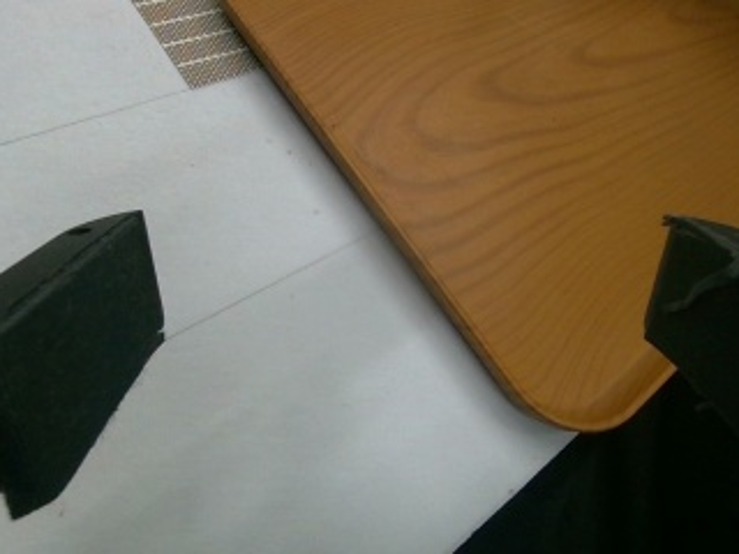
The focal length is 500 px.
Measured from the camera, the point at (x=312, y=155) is 0.207m away.
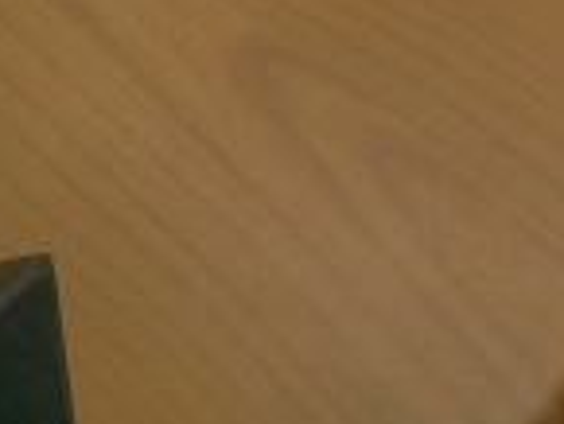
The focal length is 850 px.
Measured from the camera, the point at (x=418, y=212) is 0.181m away.
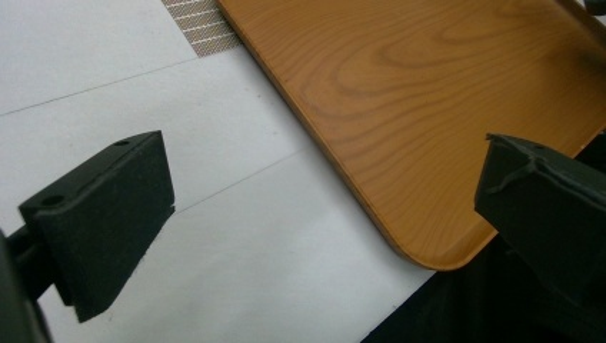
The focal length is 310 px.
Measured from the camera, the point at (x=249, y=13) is 0.231m away.
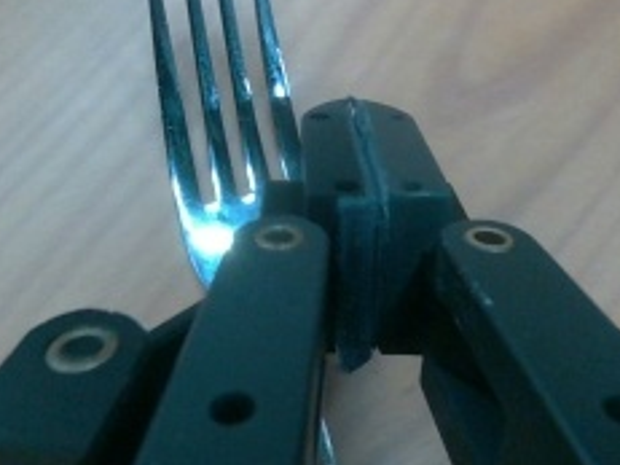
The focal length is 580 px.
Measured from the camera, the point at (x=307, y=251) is 0.074m away.
